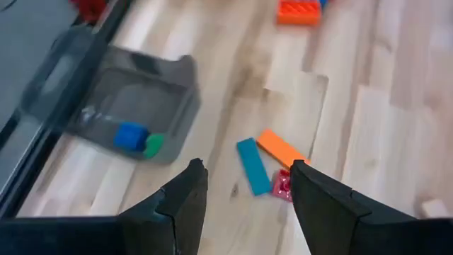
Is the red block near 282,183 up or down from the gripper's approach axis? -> down
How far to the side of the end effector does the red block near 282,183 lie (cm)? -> 5.7 cm to the right
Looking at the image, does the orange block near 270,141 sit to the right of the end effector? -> yes
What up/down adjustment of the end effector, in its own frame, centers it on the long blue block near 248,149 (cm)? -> 7.2 cm down
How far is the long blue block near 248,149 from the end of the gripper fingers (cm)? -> 19.5 cm
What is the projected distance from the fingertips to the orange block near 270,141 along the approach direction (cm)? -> 18.4 cm
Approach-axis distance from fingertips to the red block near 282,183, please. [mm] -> 154 mm
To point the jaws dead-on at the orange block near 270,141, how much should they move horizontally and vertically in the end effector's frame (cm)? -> 4.4 cm to the right, then 6.3 cm down
